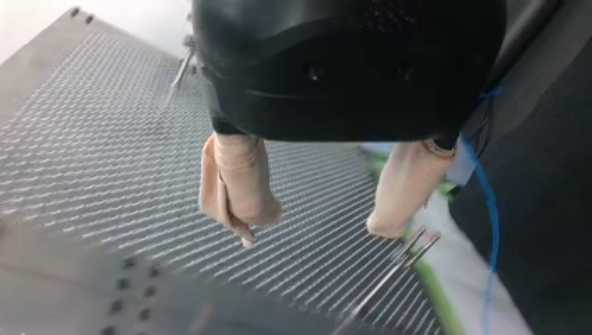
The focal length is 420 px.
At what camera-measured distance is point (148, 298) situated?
0.46 m

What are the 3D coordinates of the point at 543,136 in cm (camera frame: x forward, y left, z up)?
(108.3, -61.7, 11.4)

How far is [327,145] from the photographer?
1.10 meters

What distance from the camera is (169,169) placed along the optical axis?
2.163ft

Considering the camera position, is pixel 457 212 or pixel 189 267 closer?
pixel 189 267

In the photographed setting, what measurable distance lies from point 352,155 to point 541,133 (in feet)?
1.58

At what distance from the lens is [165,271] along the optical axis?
49.9cm

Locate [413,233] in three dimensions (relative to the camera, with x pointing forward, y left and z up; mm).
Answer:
(978, -260, -122)

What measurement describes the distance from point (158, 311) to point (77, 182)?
20.7 centimetres

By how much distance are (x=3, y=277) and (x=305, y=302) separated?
1.154ft

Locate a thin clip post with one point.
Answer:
[408,251]

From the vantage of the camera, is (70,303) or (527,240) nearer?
(70,303)

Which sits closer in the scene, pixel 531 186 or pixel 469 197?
pixel 531 186

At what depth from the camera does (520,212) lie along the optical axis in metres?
1.08

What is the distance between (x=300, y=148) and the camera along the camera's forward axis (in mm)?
998

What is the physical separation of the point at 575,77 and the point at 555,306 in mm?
578

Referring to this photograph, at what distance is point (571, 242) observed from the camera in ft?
3.08

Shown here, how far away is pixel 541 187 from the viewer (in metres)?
1.05
